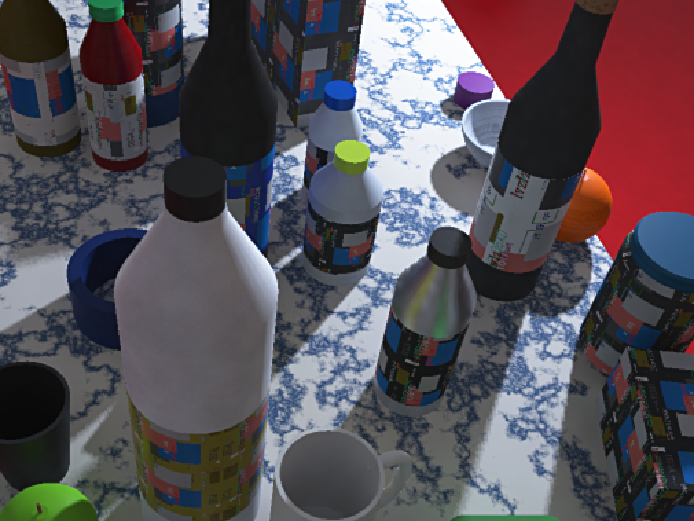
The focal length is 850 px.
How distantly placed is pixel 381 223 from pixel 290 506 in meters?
0.400

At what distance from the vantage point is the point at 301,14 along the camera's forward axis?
0.867 metres

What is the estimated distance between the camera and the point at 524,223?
735 mm

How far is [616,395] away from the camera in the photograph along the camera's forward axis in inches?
27.15

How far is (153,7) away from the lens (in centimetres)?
83.0

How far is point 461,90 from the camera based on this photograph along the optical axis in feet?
3.302

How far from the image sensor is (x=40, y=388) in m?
0.607

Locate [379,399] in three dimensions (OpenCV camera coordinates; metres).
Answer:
(0.028, 0.116, 0.707)

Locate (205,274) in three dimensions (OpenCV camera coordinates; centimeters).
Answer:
(-7.0, 0.7, 42.2)

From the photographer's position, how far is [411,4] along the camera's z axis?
1.172 metres

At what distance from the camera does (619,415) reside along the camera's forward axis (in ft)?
2.227

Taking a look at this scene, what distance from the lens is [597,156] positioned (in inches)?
83.66

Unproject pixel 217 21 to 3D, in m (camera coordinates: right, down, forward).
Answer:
(-0.090, -0.166, 0.603)
